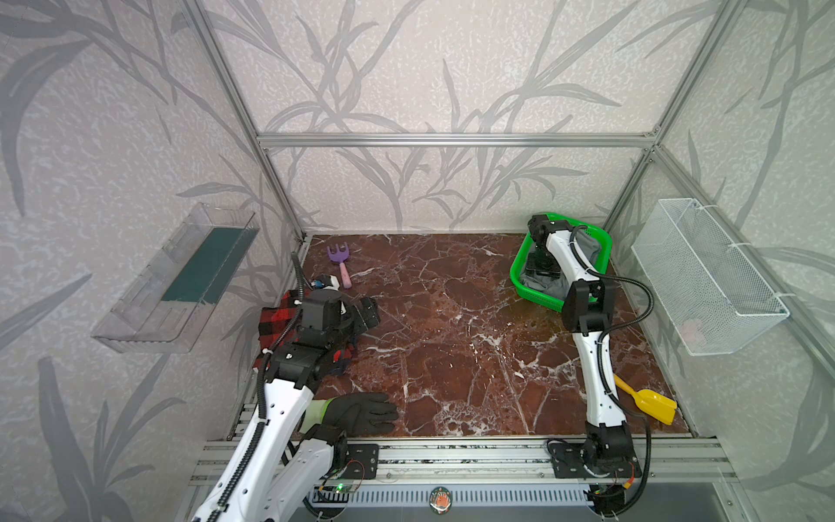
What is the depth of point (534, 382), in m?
0.885
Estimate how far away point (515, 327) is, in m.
0.995
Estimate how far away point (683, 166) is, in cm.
89.9
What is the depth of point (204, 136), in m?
0.785
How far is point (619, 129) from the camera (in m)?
0.968
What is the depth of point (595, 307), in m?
0.725
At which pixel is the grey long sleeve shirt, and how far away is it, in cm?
(587, 243), 109.5 cm
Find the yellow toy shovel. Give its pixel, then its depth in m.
(655, 405), 0.835 m
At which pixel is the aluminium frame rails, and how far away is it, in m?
(426, 462), 0.767 m
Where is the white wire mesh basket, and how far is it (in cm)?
(725, 304), 62.1 cm
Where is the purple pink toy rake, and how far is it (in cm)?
(340, 255), 117.0 cm
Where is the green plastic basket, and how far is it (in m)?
(606, 241), 1.100 m
